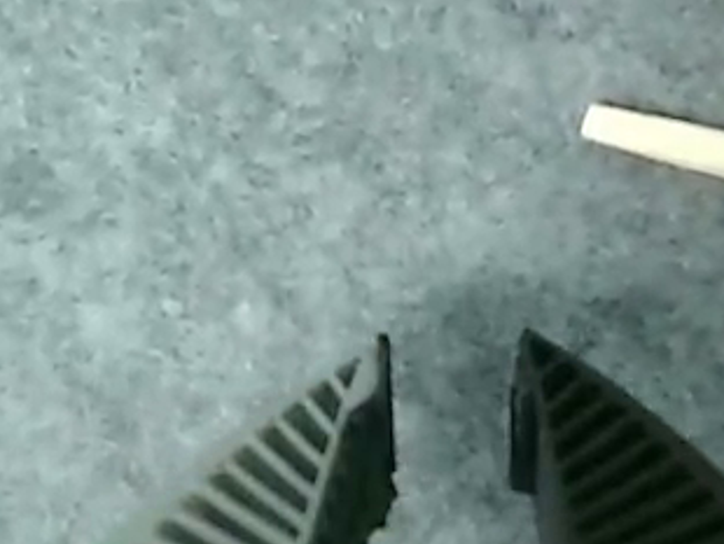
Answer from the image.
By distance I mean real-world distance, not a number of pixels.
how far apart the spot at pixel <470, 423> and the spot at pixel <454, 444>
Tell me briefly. Just about 0.3 cm.
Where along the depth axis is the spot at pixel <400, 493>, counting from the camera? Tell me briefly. Estimated at 12.7 cm.
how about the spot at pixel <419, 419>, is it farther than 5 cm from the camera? yep
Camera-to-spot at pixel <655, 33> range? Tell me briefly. Maybe 11.5 cm.
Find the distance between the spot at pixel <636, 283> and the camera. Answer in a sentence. It's roughly 12.0 cm from the lens.
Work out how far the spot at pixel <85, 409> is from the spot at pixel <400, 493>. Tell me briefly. Around 3.8 cm.
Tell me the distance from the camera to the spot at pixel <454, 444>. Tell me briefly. Roughly 12.5 cm from the viewpoint.
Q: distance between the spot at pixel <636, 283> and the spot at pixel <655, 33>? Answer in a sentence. They're about 2.8 cm apart.
